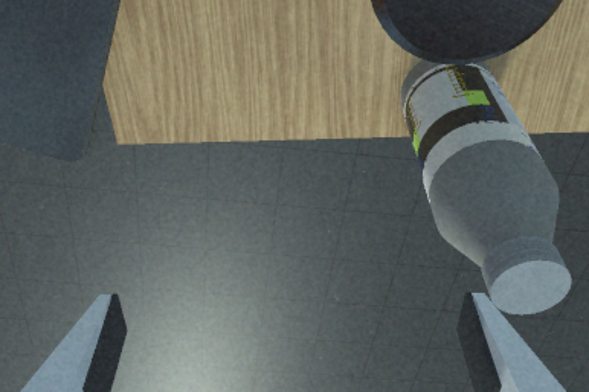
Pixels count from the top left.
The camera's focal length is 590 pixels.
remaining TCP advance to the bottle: 9.8cm
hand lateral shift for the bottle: 8.0cm right
